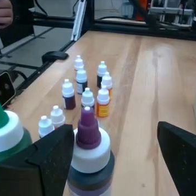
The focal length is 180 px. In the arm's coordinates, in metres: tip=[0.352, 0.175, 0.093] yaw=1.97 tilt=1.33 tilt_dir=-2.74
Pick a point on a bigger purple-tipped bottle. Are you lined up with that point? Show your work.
Bigger purple-tipped bottle: pixel (87, 146)
Going straight down, the gripper lands at: (115, 156)
Gap right in the picture ≈ -0.018 m
Gap up in the picture ≈ -0.009 m (as if seen from straight overhead; perspective puts the point's pixel above the landing spot)
Picture right, in the arm's axes = (cos(yaw), sin(yaw)) = (cos(1.97), sin(1.97)) = (-0.389, 0.921)
Picture up, in the arm's axes = (-sin(yaw), cos(yaw)) = (-0.921, -0.389)
Move = gap right · picture right + gap up · picture up = -0.018 · (-0.389, 0.921) + (-0.009) · (-0.921, -0.389) = (0.015, -0.013) m
Target = tip + move = (0.352, 0.175) + (0.015, -0.013) = (0.367, 0.162) m
Distance to move = √(0.015² + (-0.013)²) = 0.01985 m
Lined up (within 0.02 m)? 0.01985 < 0.02, so yes
